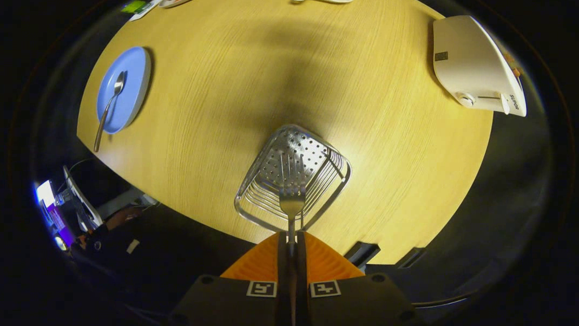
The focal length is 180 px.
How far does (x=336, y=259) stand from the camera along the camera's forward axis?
0.303 ft

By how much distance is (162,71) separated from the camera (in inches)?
8.42

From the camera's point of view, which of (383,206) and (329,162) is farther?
(383,206)

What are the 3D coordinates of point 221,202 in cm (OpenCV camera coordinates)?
(-11.2, 7.3, 27.0)

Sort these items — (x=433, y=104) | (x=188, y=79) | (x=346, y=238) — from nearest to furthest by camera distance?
1. (x=433, y=104)
2. (x=188, y=79)
3. (x=346, y=238)

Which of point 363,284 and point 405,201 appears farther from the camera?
point 405,201

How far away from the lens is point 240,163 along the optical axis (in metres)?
0.250

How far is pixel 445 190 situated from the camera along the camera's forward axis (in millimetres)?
231

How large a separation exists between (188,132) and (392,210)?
0.367 m

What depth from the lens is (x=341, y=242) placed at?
11.16 inches

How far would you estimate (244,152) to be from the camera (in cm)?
24.5

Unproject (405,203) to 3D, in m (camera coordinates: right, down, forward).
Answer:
(0.199, 0.079, 0.250)

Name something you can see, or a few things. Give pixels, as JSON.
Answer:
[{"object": "white appliance", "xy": [471, 65]}, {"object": "fork", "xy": [292, 204]}, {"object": "holder", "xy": [294, 176]}, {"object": "lit screen", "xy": [48, 201]}, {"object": "blue plate", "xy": [133, 74]}]

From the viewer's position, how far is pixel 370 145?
0.228 meters

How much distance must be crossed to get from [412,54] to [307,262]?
1.071 feet

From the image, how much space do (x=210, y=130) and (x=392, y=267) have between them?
20.29 inches

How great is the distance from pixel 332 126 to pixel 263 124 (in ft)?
0.304

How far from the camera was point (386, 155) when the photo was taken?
22.9 cm
